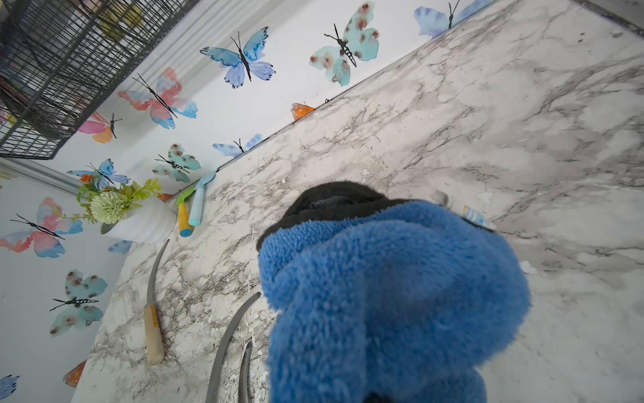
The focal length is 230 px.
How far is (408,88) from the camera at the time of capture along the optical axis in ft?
1.33

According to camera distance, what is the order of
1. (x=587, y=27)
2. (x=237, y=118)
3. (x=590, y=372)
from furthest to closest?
(x=237, y=118) → (x=587, y=27) → (x=590, y=372)

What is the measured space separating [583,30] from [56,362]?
1.16 m

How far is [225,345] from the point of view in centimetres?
35.6

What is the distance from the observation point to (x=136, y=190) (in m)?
0.51

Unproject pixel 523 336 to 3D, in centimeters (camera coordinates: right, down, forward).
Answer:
(17.9, 11.4, 20.1)

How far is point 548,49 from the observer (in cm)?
30.8

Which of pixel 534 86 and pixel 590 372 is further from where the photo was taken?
pixel 534 86

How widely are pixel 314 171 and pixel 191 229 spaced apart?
1.137 ft

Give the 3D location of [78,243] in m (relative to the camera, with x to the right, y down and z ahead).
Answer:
(-0.693, 0.114, 0.634)

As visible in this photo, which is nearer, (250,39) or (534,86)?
(534,86)

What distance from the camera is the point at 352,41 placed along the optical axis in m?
0.45

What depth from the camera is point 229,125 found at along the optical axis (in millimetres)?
572

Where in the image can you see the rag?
(383, 296)

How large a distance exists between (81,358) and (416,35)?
1.06 m

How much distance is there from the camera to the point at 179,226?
0.54 metres

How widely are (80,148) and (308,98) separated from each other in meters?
0.60

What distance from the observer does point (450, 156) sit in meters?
0.31
